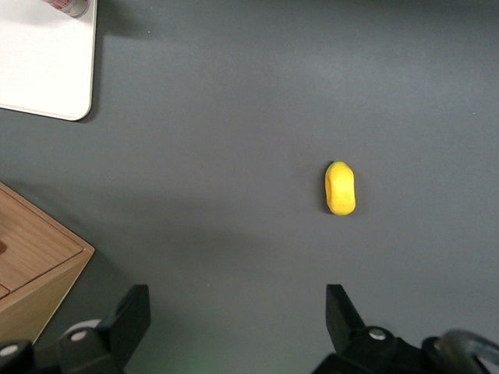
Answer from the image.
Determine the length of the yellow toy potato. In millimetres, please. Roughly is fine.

It's 85 mm long.

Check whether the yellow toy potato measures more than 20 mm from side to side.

yes

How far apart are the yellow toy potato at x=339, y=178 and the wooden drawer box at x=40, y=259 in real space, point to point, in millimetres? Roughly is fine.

My estimate is 477 mm.

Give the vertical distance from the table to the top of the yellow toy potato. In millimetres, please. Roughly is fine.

It reaches 46 mm.

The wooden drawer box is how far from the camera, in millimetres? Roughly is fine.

I'd say 459 mm.

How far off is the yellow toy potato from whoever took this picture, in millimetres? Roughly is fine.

Somewhere near 461 mm.

